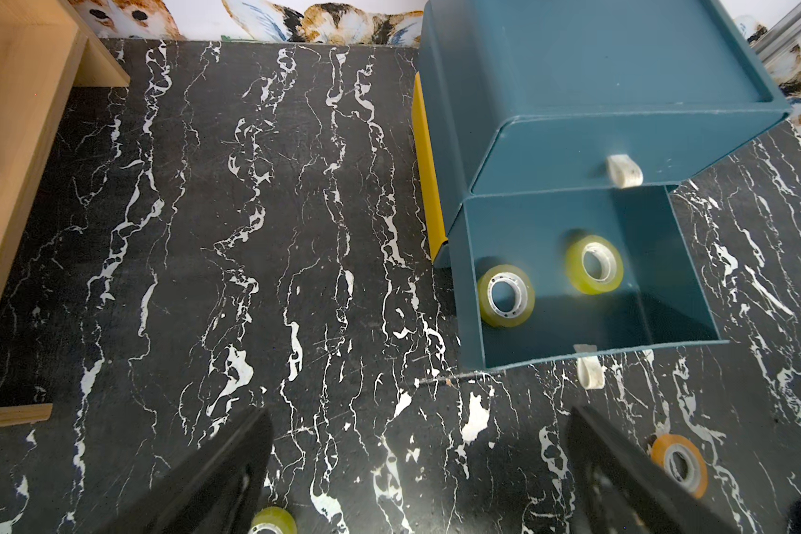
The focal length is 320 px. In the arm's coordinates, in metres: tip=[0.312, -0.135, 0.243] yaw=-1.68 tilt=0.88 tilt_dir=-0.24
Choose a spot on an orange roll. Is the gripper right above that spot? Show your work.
Orange roll: pixel (679, 463)
Where the gripper would land: (386, 399)
Offset right in the image ≈ 0.300 m
Offset up in the image ≈ -0.059 m
Image right, in the arm's axes = (cos(yaw), sin(yaw)) = (cos(-1.68), sin(-1.68)) = (-0.109, -0.994)
Image up, in the arm's axes = (-sin(yaw), cos(yaw)) = (0.994, -0.109)
Move = offset right × image right + offset up × image up = 0.300 × (-0.109, -0.994) + (-0.059) × (0.994, -0.109) = (-0.091, -0.292) m
Target = tip + move = (0.312, -0.135) + (-0.091, -0.292) = (0.221, -0.427) m
Length of the move = √((-0.091)² + (-0.292)²) = 0.306 m
Lined up (within 0.02 m)? 0.306 ≥ 0.02, so no
